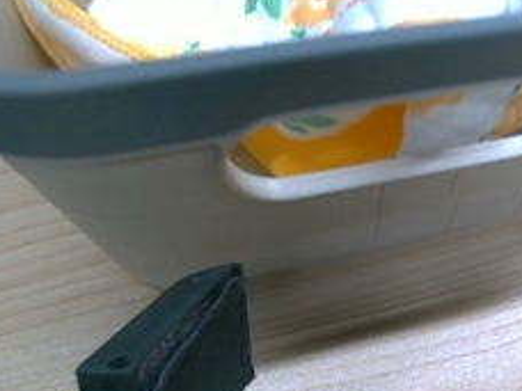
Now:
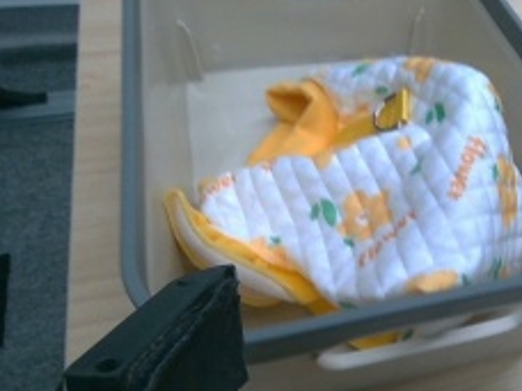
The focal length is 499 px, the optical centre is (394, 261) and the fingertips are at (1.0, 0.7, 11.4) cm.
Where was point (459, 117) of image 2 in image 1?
out of view
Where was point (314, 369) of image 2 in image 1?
[223, 190]
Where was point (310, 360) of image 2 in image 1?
[211, 167]
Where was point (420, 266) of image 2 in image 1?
[399, 10]
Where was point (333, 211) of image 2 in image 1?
out of view
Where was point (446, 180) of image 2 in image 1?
out of view
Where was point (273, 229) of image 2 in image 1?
[189, 28]
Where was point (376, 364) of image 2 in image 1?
[335, 196]
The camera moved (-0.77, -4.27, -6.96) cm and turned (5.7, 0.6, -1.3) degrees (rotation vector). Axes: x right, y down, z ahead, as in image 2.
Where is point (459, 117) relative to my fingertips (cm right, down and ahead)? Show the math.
Match in image 1: out of view, so can't triangulate
Estimated depth ≈ 20.9 cm
Right of the camera = (x - centre x) · depth / focal length = (459 - 394) · 20.9 / 499 = 2.7 cm
Down from the camera = (y - centre y) · depth / focal length = (117 - 261) · 20.9 / 499 = -6.0 cm
From the fingertips = (right, down, depth) - fingertips = (2.7, -6.0, 20.9) - (1.0, 0.7, 11.4) = (1.7, -6.7, 9.5) cm
Between the fingers? no
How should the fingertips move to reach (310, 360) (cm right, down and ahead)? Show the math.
Match in image 1: (211, 167)
Lens distortion: small
Corrected for the turn = (211, 167) rotated by (-5.7, -0.6, 1.3) degrees = (209, 213)
Disparity in y = 213 - 360 = -147 px
Pixels from centre = 213 - 261 = -48 px
Depth = (focal length · move down - pixels from centre · move ahead) / disparity = (499 · (-4.27) - (-48) · (-6.96)) / (-147) = (-2130.73 - 334.08) / (-147) = -2464.81 / (-147) = 16.8 cm
Right of the camera = (x - centre x) · depth / focal length = (310 - 394) · 16.8 / 499 = -2.8 cm
Down from the camera = (y - centre y) · depth / focal length = (360 - 261) · 16.8 / 499 = 3.3 cm
From the fingertips = (right, down, depth) - fingertips = (-2.8, 3.3, 16.8) - (1.0, 0.7, 11.4) = (-3.8, 2.6, 5.4) cm
Between the fingers? no
